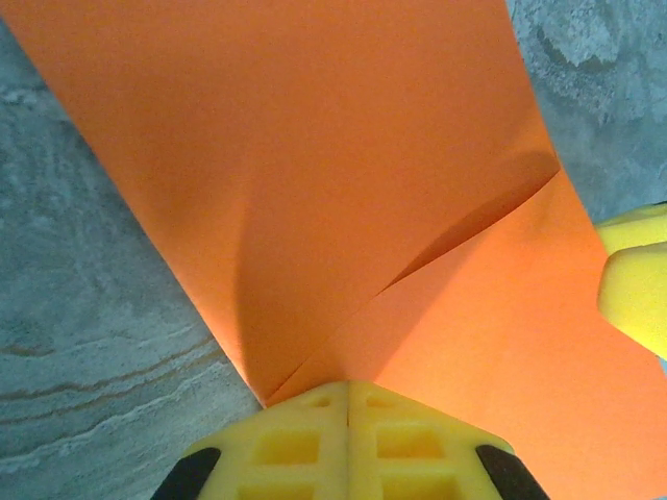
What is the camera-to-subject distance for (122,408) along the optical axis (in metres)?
0.071

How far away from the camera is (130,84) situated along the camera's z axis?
6.2cm

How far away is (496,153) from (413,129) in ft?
0.090

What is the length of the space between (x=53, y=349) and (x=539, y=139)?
0.119 meters

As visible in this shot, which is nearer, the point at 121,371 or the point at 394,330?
the point at 121,371

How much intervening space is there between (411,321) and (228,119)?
2.42 inches

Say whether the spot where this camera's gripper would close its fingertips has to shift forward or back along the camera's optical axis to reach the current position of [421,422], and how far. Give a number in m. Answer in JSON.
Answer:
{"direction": "back", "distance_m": 0.023}

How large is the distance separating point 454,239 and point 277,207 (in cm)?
4.8

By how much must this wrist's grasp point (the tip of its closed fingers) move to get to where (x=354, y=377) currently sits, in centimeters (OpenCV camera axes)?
(0.2, -0.6, 0.1)

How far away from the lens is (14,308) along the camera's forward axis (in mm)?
60

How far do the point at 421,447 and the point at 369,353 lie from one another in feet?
0.088

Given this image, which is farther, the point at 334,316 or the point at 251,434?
the point at 334,316

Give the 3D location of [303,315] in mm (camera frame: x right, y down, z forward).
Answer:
(-7, 13, 84)

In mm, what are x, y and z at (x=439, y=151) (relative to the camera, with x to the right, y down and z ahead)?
(23, -23, 95)

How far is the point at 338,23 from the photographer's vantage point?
7.7cm

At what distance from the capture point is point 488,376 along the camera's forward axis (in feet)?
0.383

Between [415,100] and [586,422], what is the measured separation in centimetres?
12.9

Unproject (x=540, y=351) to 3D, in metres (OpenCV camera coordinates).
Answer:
(0.063, 0.032, 0.127)

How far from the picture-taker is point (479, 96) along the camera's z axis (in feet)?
0.322

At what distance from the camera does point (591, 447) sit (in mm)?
147

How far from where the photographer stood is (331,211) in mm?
83

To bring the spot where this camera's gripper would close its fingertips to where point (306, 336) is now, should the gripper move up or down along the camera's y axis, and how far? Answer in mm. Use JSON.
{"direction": "up", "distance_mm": 17}

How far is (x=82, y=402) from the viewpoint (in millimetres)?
67

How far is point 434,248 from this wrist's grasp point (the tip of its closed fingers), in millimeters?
42
